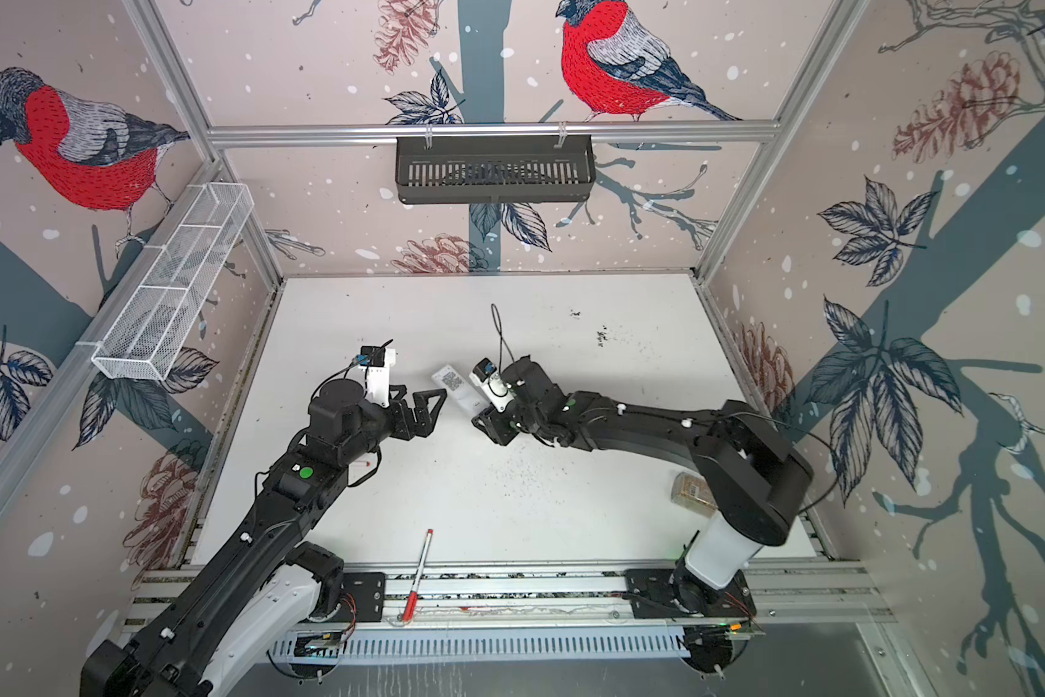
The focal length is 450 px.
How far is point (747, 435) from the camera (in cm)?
51.3
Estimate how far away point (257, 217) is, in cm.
115.0
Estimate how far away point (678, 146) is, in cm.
102.5
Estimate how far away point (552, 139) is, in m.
0.957
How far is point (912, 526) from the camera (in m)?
0.664
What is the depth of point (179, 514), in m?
0.881
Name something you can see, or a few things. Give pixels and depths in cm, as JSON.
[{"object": "black hanging basket shelf", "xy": [429, 170], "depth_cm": 97.7}, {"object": "white wire mesh shelf", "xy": [193, 242], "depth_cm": 88.3}]
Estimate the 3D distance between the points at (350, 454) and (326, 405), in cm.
9.4
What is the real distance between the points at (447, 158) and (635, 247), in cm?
59.3
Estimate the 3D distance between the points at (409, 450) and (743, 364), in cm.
83.0
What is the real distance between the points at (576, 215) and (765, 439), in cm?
78.7
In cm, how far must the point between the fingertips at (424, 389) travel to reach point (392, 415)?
10.2
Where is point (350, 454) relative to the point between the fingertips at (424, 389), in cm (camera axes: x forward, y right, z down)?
-15.4, -8.8, 6.3
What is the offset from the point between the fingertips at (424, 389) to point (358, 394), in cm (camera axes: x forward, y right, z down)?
-17.9, -7.1, -2.4
